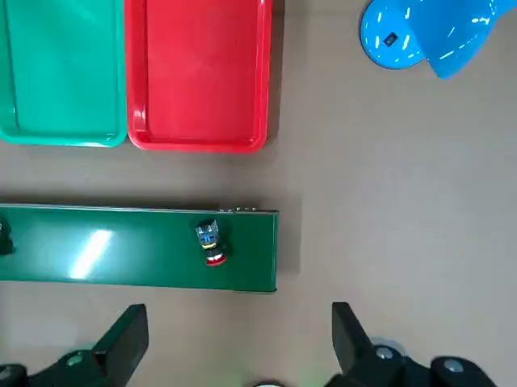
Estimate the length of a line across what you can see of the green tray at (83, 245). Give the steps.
Actual span ≈ 50.1 cm
Edge pixels: (13, 245), (275, 252)
Span in pixels = sqrt((275 - 13)^2 + (252 - 245)^2) = 262 px
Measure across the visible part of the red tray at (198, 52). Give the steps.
Actual span ≈ 25.9 cm
Edge pixels: (127, 76), (268, 76)
Span in pixels = 268 - 127 = 141 px
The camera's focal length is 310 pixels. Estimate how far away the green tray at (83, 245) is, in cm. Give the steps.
Distance from the camera = focal length * actual span / span in pixels = 310 * 50.1 / 262 = 59.3 cm
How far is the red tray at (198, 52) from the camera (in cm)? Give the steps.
Distance from the camera = focal length * actual span / span in pixels = 310 * 25.9 / 141 = 56.9 cm
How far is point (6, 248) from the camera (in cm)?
59.6
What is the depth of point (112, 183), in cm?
64.1
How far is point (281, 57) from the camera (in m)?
0.59
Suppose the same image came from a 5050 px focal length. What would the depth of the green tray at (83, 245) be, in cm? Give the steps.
Distance from the camera = focal length * actual span / span in pixels = 5050 * 50.1 / 262 = 965.7 cm
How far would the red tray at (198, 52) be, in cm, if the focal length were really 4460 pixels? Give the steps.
Distance from the camera = focal length * actual span / span in pixels = 4460 * 25.9 / 141 = 819.2 cm
